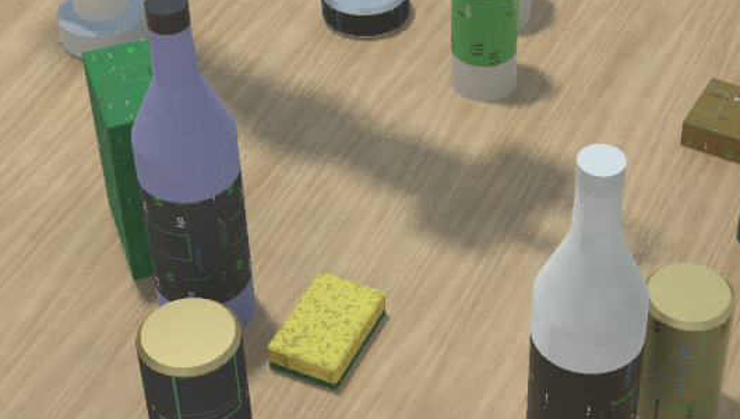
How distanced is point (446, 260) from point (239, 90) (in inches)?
11.50

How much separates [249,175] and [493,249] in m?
0.23

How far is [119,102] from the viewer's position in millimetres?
1286

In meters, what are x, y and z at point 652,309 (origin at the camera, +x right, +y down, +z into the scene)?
(0.197, 0.070, 1.170)

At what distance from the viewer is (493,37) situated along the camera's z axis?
1481 mm

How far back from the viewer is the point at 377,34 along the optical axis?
62.92 inches

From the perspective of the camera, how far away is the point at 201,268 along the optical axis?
126.8 cm

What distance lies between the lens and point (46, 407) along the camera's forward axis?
1.28 m

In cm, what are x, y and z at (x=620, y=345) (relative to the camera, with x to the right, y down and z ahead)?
(16.1, 8.7, 107.7)

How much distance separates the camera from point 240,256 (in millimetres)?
1286

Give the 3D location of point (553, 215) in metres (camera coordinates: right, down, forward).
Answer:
(0.155, 0.005, 1.417)

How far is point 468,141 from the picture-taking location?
1490 mm

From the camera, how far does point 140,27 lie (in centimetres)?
158.7

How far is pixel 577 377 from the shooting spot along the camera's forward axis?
109.5 centimetres

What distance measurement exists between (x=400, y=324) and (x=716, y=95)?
1.230 feet

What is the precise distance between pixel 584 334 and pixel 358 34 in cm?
60.3
